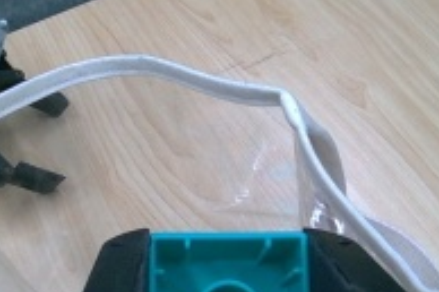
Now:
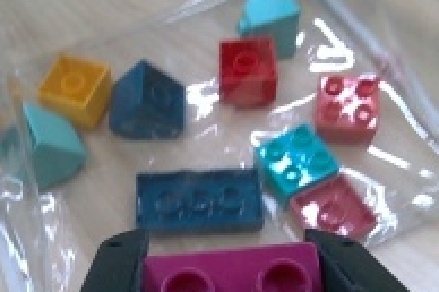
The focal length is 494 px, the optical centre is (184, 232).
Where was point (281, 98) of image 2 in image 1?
out of view
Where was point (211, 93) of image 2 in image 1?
out of view
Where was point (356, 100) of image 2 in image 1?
out of view
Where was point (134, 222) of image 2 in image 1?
out of view
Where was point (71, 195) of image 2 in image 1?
out of view
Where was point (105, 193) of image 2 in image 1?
out of view
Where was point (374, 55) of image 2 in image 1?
out of view
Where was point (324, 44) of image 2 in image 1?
out of view
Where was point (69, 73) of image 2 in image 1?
out of view
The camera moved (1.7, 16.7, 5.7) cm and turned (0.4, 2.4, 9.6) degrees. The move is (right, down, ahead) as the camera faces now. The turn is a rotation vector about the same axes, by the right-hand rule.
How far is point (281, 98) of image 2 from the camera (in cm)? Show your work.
Same point in image 1: out of view, so can't triangulate
Depth ≈ 28.5 cm
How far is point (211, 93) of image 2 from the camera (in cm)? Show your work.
Same point in image 1: out of view, so can't triangulate
Depth ≈ 29.0 cm
